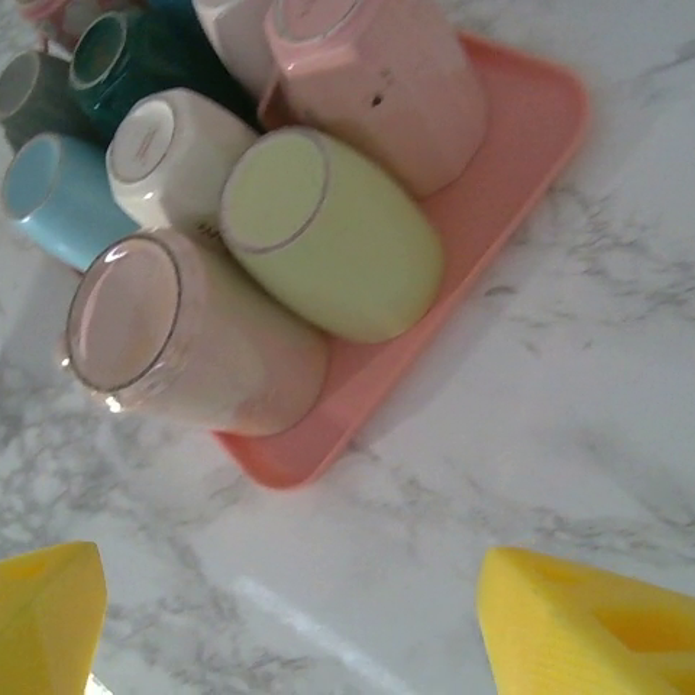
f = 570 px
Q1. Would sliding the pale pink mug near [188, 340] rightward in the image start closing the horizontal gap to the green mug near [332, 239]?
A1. yes

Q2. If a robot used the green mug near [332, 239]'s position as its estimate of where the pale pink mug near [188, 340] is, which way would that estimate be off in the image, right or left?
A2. right

